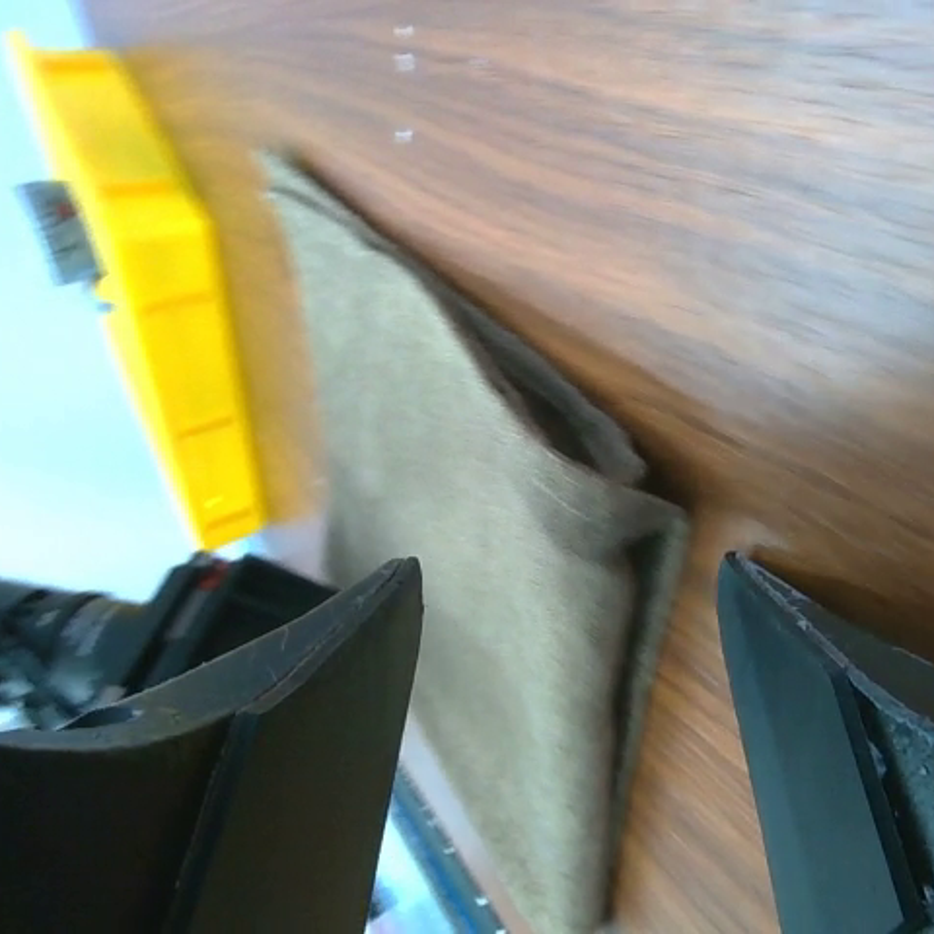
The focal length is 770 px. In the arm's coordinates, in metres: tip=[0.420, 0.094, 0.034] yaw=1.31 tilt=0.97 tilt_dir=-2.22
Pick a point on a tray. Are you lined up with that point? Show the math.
Tray: pixel (156, 314)
Where the gripper would land if lowered straight down: (638, 539)
Error right in the image ≈ -0.431 m
Error up in the image ≈ -0.069 m (measured parallel to the ground, though from here the point appears above the landing spot)
Image right, in the arm's axes = (cos(yaw), sin(yaw)) = (cos(1.31), sin(1.31)) = (0.258, 0.966)
Image up, in the arm's axes = (-sin(yaw), cos(yaw)) = (-0.966, 0.258)
Move = error right × image right + error up × image up = -0.431 × (0.258, 0.966) + (-0.069) × (-0.966, 0.258) = (-0.045, -0.434) m
Target = tip + move = (0.420, 0.094) + (-0.045, -0.434) = (0.375, -0.340) m
Length of the move = √((-0.045)² + (-0.434)²) = 0.436 m
Lined up (within 0.02 m)? 0.436 ≥ 0.02, so no
